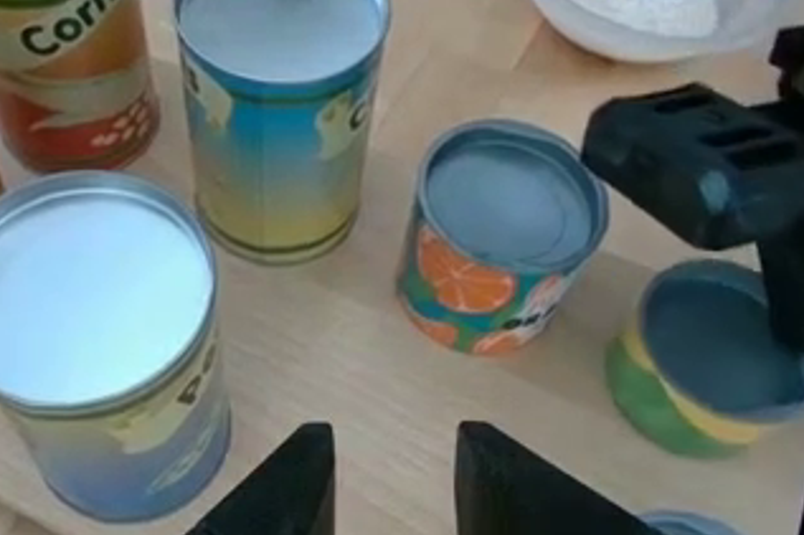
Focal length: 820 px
In the camera's view, should the gripper head left or right to get from the white-topped can located at column 79, row 272 to the teal-labelled can located at column 505, row 226? Answer in JSON.
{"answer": "right"}
To pass between the white-topped can located at column 79, row 272 and the teal-labelled can located at column 505, row 226 without going around either, which side of the teal-labelled can located at column 505, row 226 should the fingers skim past, left or right? Answer in JSON.
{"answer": "left"}
